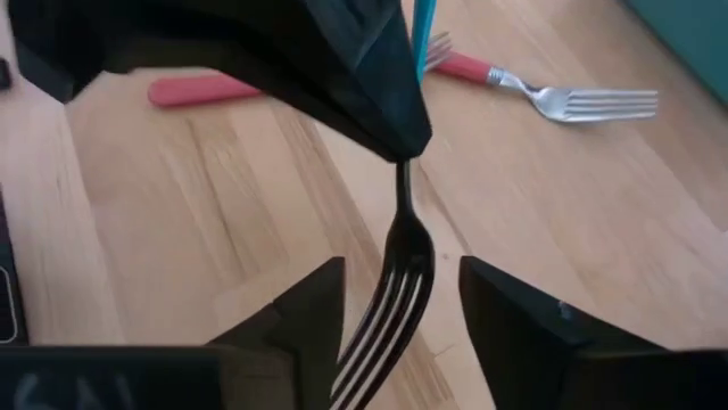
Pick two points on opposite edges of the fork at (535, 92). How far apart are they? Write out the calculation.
Real size: about 12.3 cm
Edge pixels: (461, 78), (653, 114)
Apparent size = sqrt((653 - 461)^2 + (114 - 78)^2) = 195 px
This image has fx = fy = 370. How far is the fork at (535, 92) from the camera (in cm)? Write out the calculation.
Depth = focal length * real size / apparent size = 370 * 12.3 / 195 = 23.3 cm
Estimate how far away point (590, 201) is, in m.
0.216
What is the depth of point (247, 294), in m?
0.196
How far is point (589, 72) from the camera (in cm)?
24.9
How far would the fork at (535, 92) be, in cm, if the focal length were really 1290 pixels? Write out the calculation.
Depth = focal length * real size / apparent size = 1290 * 12.3 / 195 = 81.4 cm
